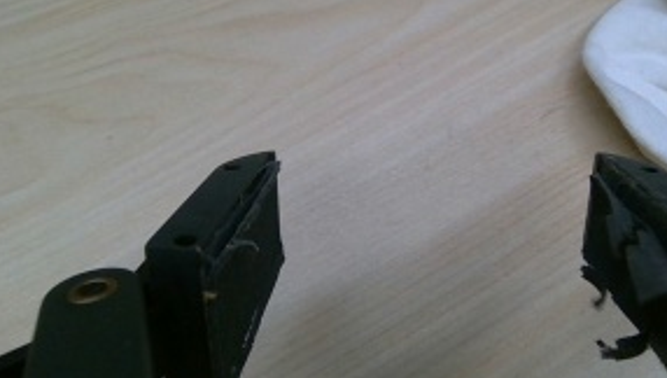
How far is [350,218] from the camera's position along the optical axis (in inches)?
5.28

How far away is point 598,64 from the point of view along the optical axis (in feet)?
0.46

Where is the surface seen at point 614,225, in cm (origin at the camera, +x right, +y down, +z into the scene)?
(4.8, 0.6, 8.2)

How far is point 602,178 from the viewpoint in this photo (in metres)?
0.09

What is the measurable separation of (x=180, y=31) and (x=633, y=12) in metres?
0.15

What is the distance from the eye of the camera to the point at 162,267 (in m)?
0.07

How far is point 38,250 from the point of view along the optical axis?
0.446 ft

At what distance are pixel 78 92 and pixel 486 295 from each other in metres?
0.13

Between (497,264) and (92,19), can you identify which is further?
(92,19)

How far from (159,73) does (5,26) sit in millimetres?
55

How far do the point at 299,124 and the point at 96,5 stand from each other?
0.08 meters

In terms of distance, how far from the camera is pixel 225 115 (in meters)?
0.15

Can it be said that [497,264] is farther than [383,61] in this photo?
No

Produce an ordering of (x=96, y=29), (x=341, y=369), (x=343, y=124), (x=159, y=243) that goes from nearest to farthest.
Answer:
1. (x=159, y=243)
2. (x=341, y=369)
3. (x=343, y=124)
4. (x=96, y=29)

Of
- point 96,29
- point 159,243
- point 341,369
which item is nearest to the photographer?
point 159,243

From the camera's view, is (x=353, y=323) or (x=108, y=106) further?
(x=108, y=106)

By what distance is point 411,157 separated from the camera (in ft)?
0.46

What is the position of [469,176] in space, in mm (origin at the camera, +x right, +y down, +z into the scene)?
(38, -4, 137)

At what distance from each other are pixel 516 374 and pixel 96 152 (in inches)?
4.88

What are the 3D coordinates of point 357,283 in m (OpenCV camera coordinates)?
(0.006, 0.023, 0.127)

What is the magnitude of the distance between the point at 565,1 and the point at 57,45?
0.17 m

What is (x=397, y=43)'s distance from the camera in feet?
0.52

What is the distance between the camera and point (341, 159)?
142mm
